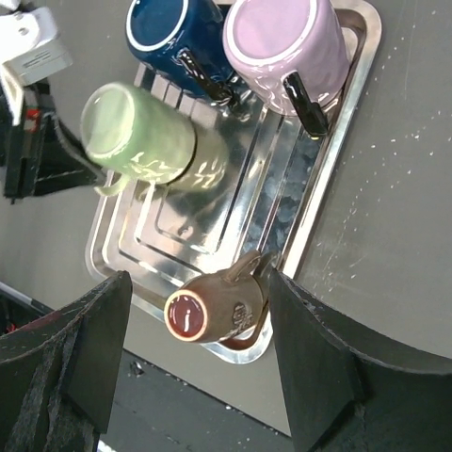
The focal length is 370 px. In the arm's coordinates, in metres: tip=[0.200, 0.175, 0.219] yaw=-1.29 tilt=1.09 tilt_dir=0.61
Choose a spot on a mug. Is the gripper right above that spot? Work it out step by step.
Mug: at (282, 44)
Where the gripper would land: (322, 277)
Gap right in the image ≈ 0.000 m
Gap up in the image ≈ 0.169 m
Image right, in the arm's axes = (cos(yaw), sin(yaw)) = (cos(-1.29), sin(-1.29)) = (0.277, -0.961)
Image up, in the arm's axes = (-sin(yaw), cos(yaw)) = (0.961, 0.277)
Move = gap right × image right + gap up × image up = 0.000 × (0.277, -0.961) + 0.169 × (0.961, 0.277) = (0.162, 0.047) m
New position = tip + move = (0.200, 0.175) + (0.162, 0.047) = (0.362, 0.222) m
Length of the move = √(0.162² + 0.047²) = 0.169 m
Lined up (within 0.02 m)? 0.169 ≥ 0.02, so no
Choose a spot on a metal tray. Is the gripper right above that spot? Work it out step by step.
Metal tray: at (251, 192)
Where the gripper would land: (322, 277)
Gap right in the image ≈ -0.065 m
Gap up in the image ≈ 0.083 m
Image right, in the arm's axes = (cos(yaw), sin(yaw)) = (cos(-1.29), sin(-1.29)) = (0.277, -0.961)
Image up, in the arm's axes = (-sin(yaw), cos(yaw)) = (0.961, 0.277)
Move = gap right × image right + gap up × image up = -0.065 × (0.277, -0.961) + 0.083 × (0.961, 0.277) = (0.062, 0.085) m
New position = tip + move = (0.200, 0.175) + (0.062, 0.085) = (0.262, 0.260) m
Length of the move = √(0.062² + 0.085²) = 0.105 m
Lined up (within 0.02 m)? 0.105 ≥ 0.02, so no
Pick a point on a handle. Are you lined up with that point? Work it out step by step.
Handle: at (314, 121)
Where the gripper would land: (322, 277)
Gap right in the image ≈ 0.009 m (measured parallel to the ground, though from here the point appears left of the landing spot)
Gap up in the image ≈ 0.124 m
Image right, in the arm's axes = (cos(yaw), sin(yaw)) = (cos(-1.29), sin(-1.29)) = (0.277, -0.961)
Image up, in the arm's axes = (-sin(yaw), cos(yaw)) = (0.961, 0.277)
Move = gap right × image right + gap up × image up = 0.009 × (0.277, -0.961) + 0.124 × (0.961, 0.277) = (0.122, 0.026) m
New position = tip + move = (0.200, 0.175) + (0.122, 0.026) = (0.322, 0.201) m
Length of the move = √(0.122² + 0.026²) = 0.125 m
Lined up (within 0.02 m)? 0.125 ≥ 0.02, so no
